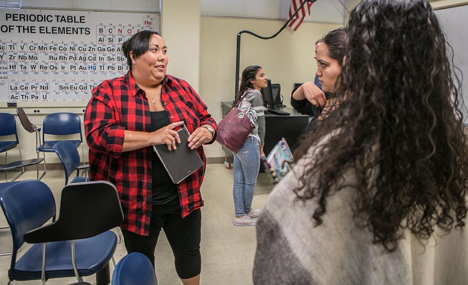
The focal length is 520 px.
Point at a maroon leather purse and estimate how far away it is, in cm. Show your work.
Location: (234, 128)
Endpoints: (227, 148), (246, 91)
Size in the image = sqrt((246 - 227)**2 + (148 - 91)**2) = 60 px
Real size ~ 48.6 cm
Distance = focal length * real size / size in the image = 520 * 48.6 / 60 = 421.2 cm
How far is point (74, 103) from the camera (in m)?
6.059
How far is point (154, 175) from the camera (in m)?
2.912
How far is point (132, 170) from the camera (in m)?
2.868
